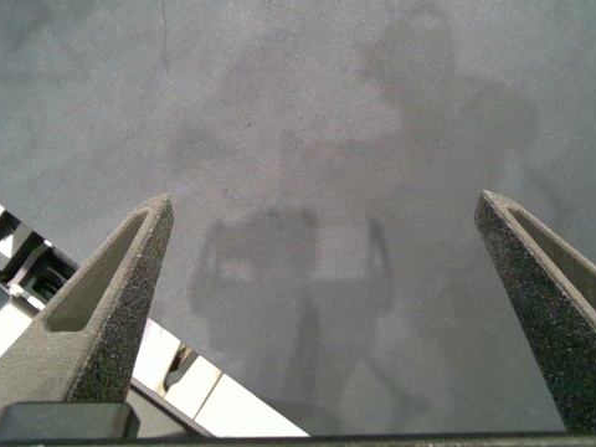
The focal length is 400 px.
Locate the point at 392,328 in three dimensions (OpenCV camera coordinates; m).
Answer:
(0.062, 0.069, 0.266)

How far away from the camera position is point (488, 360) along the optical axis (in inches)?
10.56

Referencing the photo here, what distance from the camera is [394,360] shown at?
0.27m

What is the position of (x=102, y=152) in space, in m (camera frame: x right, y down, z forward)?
(-0.125, -0.046, 0.255)

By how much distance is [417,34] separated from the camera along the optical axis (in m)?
0.26

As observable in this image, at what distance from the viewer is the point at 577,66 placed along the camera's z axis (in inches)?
10.24

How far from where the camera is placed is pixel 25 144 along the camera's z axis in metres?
0.25

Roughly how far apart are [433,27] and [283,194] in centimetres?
14.2

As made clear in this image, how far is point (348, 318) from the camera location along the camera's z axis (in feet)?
0.87

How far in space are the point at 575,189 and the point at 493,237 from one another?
0.639ft

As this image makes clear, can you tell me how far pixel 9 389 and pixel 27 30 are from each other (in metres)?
0.27

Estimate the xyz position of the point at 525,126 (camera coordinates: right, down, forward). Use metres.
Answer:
(0.147, -0.063, 0.261)

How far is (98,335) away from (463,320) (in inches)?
9.66

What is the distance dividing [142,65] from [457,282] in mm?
246

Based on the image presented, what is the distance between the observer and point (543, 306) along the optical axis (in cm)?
9.2

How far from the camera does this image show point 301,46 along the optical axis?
10.01 inches

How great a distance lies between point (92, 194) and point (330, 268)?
16.1 centimetres

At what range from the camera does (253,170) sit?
258 mm
